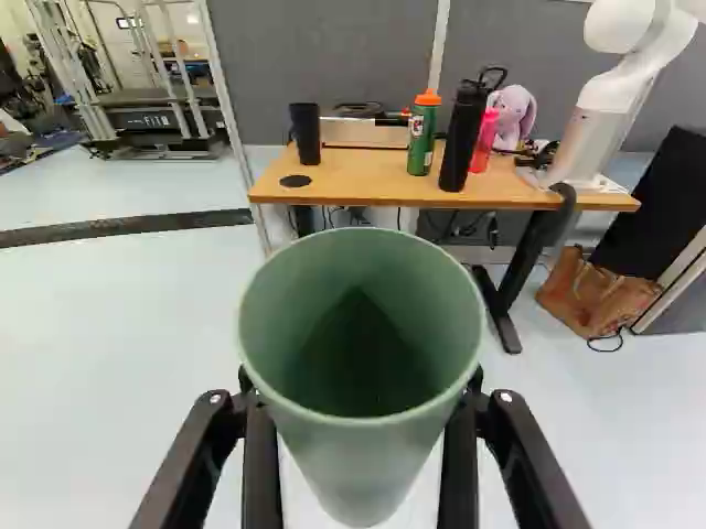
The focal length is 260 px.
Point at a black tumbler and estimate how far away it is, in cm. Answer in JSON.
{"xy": [305, 112], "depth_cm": 76.0}
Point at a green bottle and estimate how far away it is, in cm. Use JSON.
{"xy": [423, 120], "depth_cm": 70.6}
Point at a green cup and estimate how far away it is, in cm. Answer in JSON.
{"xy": [364, 319], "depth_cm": 14.4}
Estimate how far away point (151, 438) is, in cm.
88.1
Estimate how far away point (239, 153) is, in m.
1.209
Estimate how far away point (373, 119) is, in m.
0.949
